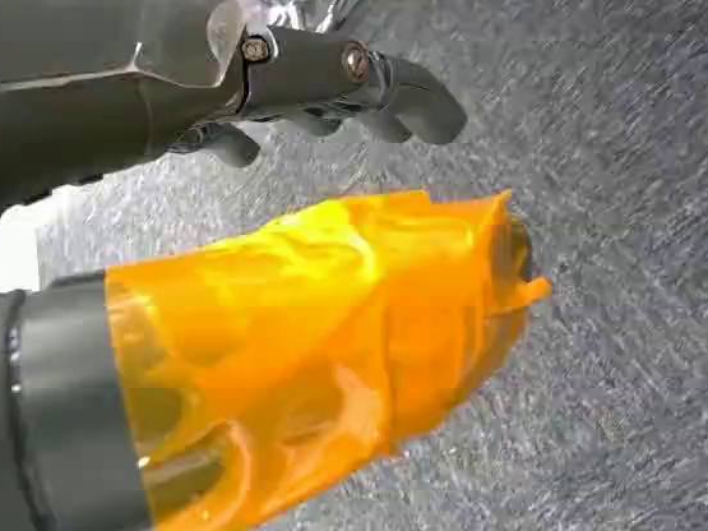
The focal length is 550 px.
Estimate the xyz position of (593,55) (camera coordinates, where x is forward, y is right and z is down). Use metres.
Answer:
(0.659, 0.283, -0.249)

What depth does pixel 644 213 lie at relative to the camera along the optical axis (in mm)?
591

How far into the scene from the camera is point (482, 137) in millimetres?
741

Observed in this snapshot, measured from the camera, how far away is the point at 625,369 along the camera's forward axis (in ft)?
1.888

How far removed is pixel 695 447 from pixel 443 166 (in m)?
0.445

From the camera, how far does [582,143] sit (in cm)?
65.0

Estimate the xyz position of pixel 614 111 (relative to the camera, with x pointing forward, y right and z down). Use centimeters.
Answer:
(63.3, 29.4, -17.5)

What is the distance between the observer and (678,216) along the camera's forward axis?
571 mm

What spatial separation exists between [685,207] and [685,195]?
0.012m

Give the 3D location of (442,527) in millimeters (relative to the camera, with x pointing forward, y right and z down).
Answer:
(672, 107, 322)

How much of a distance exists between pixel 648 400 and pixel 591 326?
3.62 inches

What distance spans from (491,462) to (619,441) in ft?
0.483

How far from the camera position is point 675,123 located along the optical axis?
1.930 feet

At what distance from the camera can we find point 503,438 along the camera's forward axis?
649 mm

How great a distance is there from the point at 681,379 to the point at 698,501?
0.363 feet

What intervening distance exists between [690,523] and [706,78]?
1.444 feet

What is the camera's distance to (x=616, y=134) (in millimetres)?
626

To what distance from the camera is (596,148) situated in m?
0.638
